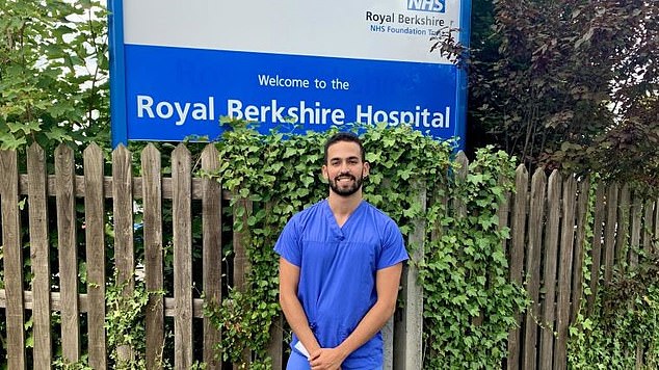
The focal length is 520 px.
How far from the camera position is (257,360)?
3031 millimetres

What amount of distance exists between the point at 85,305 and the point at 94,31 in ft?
5.55

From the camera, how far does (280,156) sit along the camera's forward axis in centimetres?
291

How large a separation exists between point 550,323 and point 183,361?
2.36 meters

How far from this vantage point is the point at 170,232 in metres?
3.14

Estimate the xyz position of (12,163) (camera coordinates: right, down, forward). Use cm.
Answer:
(-176, -12, 290)

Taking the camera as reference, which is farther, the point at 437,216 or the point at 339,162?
the point at 437,216

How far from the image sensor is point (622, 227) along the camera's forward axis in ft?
12.3

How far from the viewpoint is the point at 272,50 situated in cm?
345

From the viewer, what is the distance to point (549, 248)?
345 centimetres

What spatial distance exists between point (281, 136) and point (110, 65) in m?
1.18

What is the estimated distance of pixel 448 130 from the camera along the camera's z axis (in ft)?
12.6

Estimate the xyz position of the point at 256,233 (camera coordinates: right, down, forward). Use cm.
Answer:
(-41, 27, 293)

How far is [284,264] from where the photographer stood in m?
2.43

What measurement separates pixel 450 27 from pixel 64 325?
3208mm

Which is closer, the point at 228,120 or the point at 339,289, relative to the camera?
the point at 339,289

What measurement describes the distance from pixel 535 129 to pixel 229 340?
258cm

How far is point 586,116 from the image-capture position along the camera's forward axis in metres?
3.63

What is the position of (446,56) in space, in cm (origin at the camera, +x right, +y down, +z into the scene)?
(85, -93, 379)

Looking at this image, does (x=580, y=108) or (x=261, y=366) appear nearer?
(x=261, y=366)

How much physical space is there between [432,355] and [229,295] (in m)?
1.28

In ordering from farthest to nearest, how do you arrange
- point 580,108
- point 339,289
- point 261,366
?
point 580,108 > point 261,366 > point 339,289

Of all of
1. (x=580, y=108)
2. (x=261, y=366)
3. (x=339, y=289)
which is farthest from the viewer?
(x=580, y=108)
